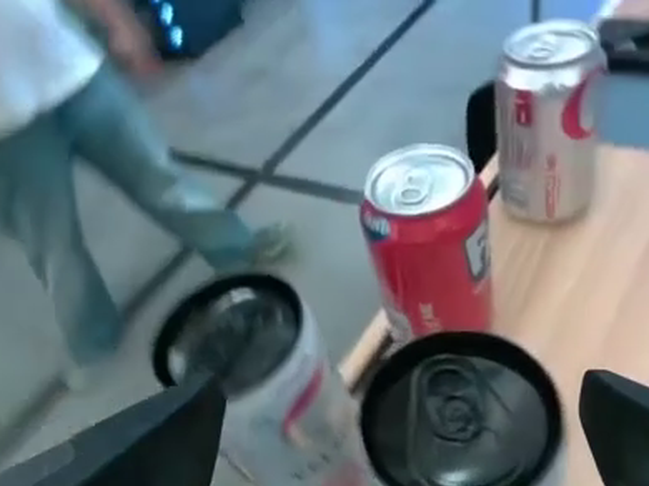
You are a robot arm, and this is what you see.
- How far forward must the end effector still travel before its fingertips draw even with the upright can located at (456, 440)? Answer in centimetres. Roughly is fine.
- Along the tool axis, the upright can located at (456, 440) sits beyond the tool tip by 2 cm.
- Looking through the wrist camera, do I go up or down to face the upright can located at (456, 440) head-on?
- In the camera picture, the jaws need to travel toward the upright can located at (456, 440) by going down.
